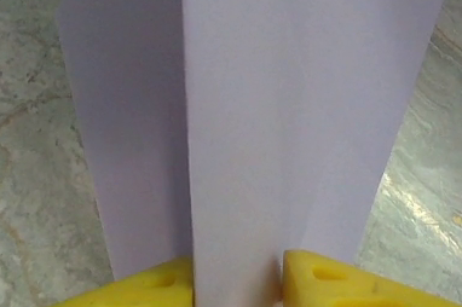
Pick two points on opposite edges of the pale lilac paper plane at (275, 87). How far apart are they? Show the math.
Actual size ≈ 9.9 cm
Edge pixels: (59, 12), (396, 130)
Apparent size = √((396 - 59)² + (130 - 12)²) = 357 px
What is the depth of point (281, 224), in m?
0.099
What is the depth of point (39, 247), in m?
0.103
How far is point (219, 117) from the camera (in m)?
0.085
